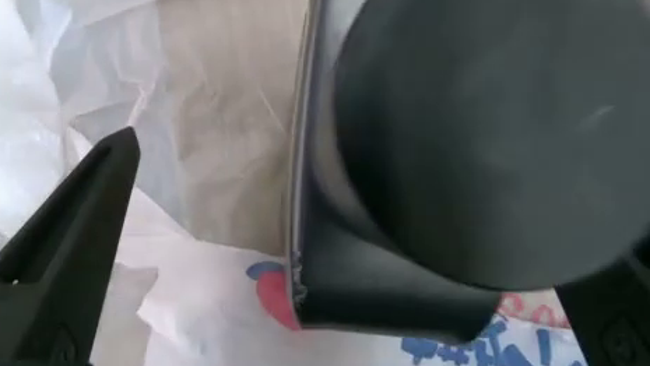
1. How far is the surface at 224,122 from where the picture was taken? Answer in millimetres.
179mm
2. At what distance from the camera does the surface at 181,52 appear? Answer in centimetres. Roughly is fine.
18cm
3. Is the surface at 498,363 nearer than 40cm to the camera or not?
yes
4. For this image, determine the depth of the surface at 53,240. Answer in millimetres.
83mm
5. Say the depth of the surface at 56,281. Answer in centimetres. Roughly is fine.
7cm
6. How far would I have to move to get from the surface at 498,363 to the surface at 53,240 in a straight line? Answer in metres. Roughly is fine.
0.16m
